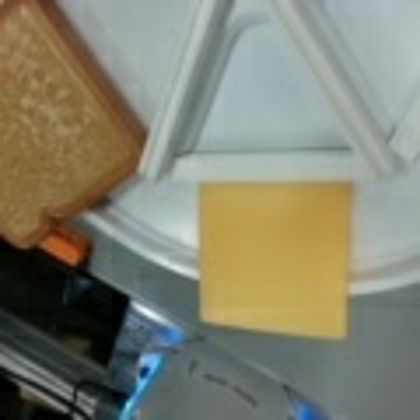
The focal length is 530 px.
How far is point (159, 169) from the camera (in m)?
0.208
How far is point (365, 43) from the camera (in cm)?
18.0
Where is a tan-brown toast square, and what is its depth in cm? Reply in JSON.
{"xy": [50, 117], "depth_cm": 21.8}
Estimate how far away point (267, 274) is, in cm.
21.8
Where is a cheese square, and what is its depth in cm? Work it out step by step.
Pixel: (274, 257)
Opposite edges: (201, 260), (348, 260)
Size in pixels = 348 - 201 = 147 px
Physical size ≈ 6.2 cm
Distance from the camera = focal length × physical size / size in pixels = 530 × 6.2 / 147 = 22.4 cm
